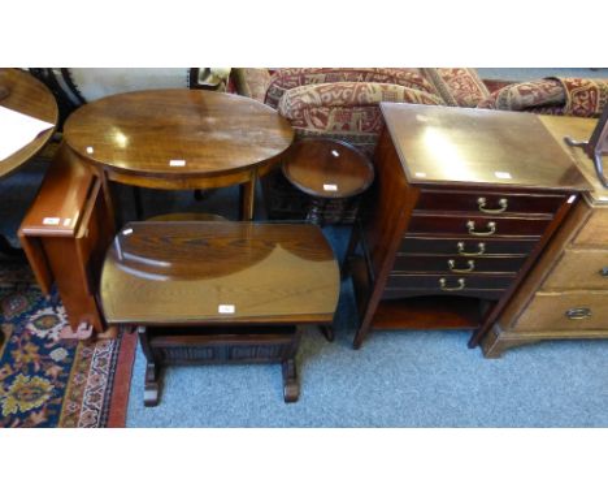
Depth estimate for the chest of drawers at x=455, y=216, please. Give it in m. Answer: The chest of drawers at x=455, y=216 is at a depth of 1.440 meters.
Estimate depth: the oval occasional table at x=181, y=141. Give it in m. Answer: From the lens, the oval occasional table at x=181, y=141 is about 1.601 meters away.
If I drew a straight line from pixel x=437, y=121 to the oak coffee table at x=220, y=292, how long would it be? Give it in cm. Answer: The Euclidean distance from pixel x=437, y=121 to the oak coffee table at x=220, y=292 measures 80.3 centimeters.
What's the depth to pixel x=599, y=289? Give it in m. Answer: The depth of pixel x=599, y=289 is 1.696 meters.
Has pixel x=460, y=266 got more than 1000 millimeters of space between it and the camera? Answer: Yes.
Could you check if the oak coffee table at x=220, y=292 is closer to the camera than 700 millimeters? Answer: No.
